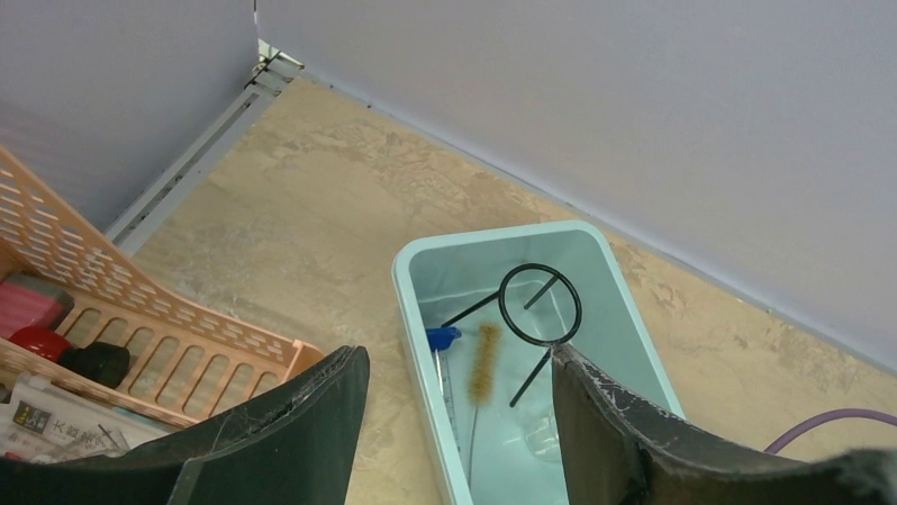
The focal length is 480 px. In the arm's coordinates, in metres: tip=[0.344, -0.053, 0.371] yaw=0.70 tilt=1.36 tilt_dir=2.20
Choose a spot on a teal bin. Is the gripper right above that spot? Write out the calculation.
Teal bin: pixel (495, 439)
Where the gripper would land: (353, 485)
Error right in the picture: about 0.137 m
Error up in the picture: about 0.049 m
Picture right, in the arm's axes = (cos(yaw), sin(yaw)) = (cos(0.70), sin(0.70)) = (0.765, 0.644)
Picture up, in the arm's axes = (-sin(yaw), cos(yaw)) = (-0.644, 0.765)
Move = error right * picture right + error up * picture up = 0.137 * (0.765, 0.644) + 0.049 * (-0.644, 0.765) = (0.073, 0.126) m
Target = tip + move = (0.344, -0.053) + (0.073, 0.126) = (0.417, 0.073) m
Distance to move = sqrt(0.073^2 + 0.126^2) = 0.146 m
Lined up (within 0.02 m)? 0.146 >= 0.02, so no
